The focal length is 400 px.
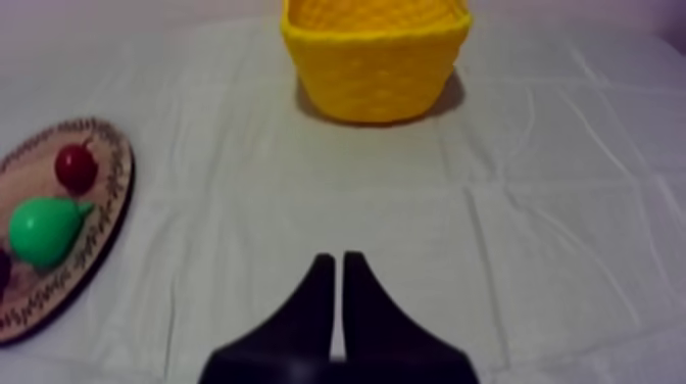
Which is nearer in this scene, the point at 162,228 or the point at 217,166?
the point at 162,228

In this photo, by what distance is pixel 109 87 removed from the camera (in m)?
0.486

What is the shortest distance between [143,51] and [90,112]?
0.508ft

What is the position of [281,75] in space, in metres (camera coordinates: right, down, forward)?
(-0.089, -0.144, 0.462)

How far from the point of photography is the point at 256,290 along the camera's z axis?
10.98 inches

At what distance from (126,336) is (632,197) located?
1.512 feet

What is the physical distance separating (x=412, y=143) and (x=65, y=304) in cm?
35.2

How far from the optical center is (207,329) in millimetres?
258

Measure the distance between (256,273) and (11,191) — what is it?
36.9cm

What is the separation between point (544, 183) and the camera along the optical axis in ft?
1.098

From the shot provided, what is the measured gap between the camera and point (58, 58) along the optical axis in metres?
0.579

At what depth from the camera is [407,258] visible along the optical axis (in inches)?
11.49

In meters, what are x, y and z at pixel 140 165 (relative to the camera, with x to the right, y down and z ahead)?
(-0.224, -0.029, 0.372)

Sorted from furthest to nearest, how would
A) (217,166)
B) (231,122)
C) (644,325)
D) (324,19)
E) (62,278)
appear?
(324,19), (231,122), (217,166), (62,278), (644,325)

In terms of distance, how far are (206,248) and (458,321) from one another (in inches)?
7.93

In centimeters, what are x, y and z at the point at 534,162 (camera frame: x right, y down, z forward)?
(17.2, -2.9, 35.2)

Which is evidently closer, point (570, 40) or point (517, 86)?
point (517, 86)

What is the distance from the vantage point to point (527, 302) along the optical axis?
0.857 feet

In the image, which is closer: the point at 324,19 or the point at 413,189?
the point at 413,189

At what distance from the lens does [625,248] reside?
0.929 feet

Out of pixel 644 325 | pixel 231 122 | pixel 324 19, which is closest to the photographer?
pixel 644 325

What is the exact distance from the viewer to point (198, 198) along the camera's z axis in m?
0.339

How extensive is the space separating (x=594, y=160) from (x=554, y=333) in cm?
20.0
